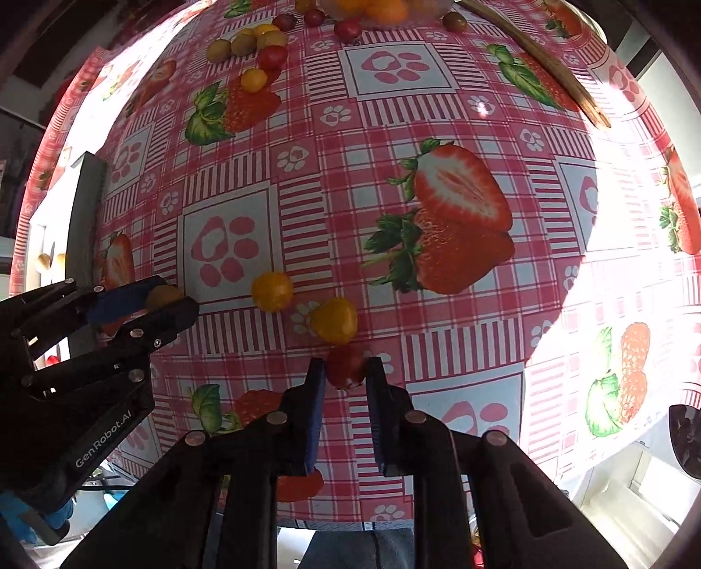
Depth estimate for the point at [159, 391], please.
The depth is 0.152m.
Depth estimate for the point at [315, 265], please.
The depth is 0.139m.
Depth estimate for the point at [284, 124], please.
The depth is 0.146m.
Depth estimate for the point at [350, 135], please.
The depth is 0.139m.
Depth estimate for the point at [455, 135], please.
The depth is 0.130m.
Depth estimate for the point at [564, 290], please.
The depth is 0.118m.
